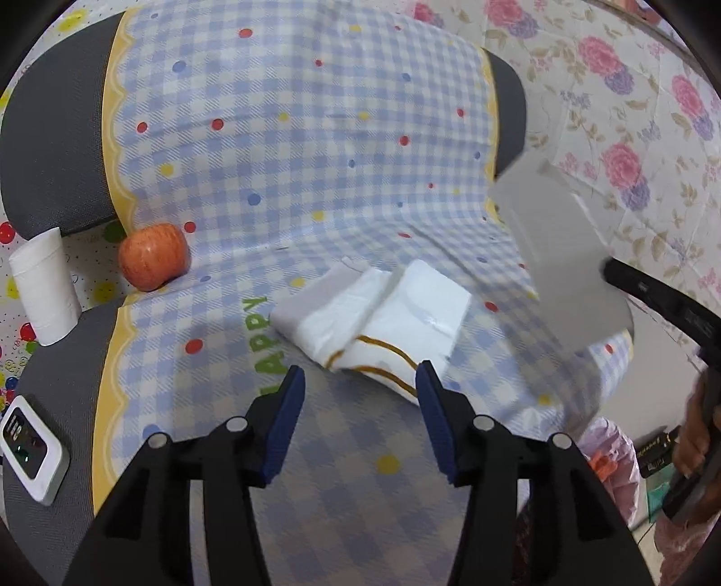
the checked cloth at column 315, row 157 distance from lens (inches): 11.6
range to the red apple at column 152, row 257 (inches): 8.4
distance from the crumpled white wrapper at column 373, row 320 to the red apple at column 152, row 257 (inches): 8.7
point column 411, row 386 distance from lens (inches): 6.1
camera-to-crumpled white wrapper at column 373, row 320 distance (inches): 7.1
